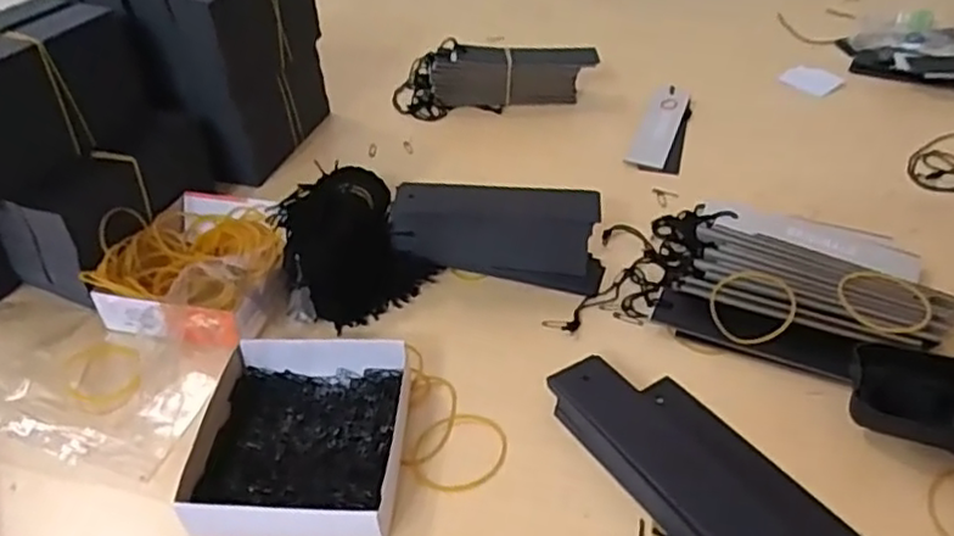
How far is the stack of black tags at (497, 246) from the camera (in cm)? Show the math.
Edges: (390, 209), (601, 220)
Real size ≈ 13.8 cm
Size in the image = sqrt((601 - 390)^2 + (220 - 209)^2) = 211 px
Focal length ≈ 740 px
Distance = focal length * real size / size in the image = 740 * 13.8 / 211 = 48.4 cm
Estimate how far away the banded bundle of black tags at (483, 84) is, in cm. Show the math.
Edges: (396, 87), (599, 62)
Real size ≈ 18.2 cm
Size in the image = sqrt((599 - 396)^2 + (87 - 62)^2) = 205 px
Distance = focal length * real size / size in the image = 740 * 18.2 / 205 = 65.7 cm
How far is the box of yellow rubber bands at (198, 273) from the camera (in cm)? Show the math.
Edges: (82, 278), (277, 277)
Real size ≈ 12.5 cm
Size in the image = sqrt((277 - 82)^2 + (278 - 277)^2) = 195 px
Distance = focal length * real size / size in the image = 740 * 12.5 / 195 = 47.4 cm
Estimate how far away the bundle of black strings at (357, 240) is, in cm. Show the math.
Edges: (297, 187), (385, 312)
Real size ≈ 10.1 cm
Size in the image = sqrt((385 - 297)^2 + (312 - 187)^2) = 153 px
Distance = focal length * real size / size in the image = 740 * 10.1 / 153 = 48.8 cm
